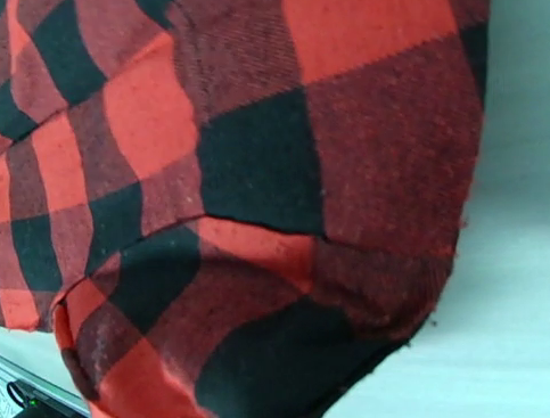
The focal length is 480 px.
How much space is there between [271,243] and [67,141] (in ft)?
0.367

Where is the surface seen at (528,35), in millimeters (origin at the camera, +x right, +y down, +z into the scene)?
(58, -40, 92)

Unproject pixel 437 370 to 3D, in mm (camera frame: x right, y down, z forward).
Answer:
(54, 53, 147)

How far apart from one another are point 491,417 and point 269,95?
0.420 feet

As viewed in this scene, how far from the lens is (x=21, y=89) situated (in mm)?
200

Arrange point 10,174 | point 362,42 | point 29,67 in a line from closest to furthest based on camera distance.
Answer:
point 362,42 → point 29,67 → point 10,174

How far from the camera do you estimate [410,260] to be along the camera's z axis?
4.84 inches

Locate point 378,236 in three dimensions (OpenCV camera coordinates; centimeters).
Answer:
(2.7, 0.7, 12.3)

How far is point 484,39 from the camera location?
9.6cm

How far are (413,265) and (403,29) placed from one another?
61 millimetres

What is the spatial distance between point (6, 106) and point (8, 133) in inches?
0.67

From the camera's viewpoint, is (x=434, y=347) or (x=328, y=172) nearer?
(x=328, y=172)

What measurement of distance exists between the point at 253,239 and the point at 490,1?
9.2 centimetres

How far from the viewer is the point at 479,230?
12.0 centimetres

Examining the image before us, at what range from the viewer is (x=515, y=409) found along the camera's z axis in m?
0.134

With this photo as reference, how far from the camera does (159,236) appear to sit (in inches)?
6.54

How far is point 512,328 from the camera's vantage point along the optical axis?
124 millimetres

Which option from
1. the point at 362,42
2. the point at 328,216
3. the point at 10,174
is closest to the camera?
the point at 362,42

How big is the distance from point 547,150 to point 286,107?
0.067 metres

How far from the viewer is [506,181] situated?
0.362ft

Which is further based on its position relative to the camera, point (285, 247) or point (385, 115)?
point (285, 247)

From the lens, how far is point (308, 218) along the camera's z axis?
12.9 cm

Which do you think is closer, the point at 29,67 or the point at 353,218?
the point at 353,218
